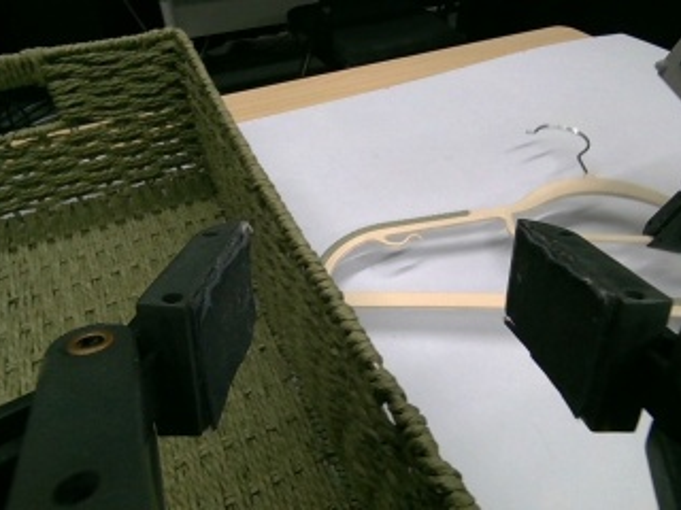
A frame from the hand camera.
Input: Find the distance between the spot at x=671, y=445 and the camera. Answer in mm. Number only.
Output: 68
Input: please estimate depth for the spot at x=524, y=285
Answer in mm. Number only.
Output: 99
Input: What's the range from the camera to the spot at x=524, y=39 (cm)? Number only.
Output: 66.4
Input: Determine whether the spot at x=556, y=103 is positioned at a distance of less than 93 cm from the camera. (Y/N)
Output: Y.
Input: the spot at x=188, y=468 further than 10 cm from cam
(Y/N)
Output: Y.
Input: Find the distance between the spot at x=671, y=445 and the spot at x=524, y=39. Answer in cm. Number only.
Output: 72.2
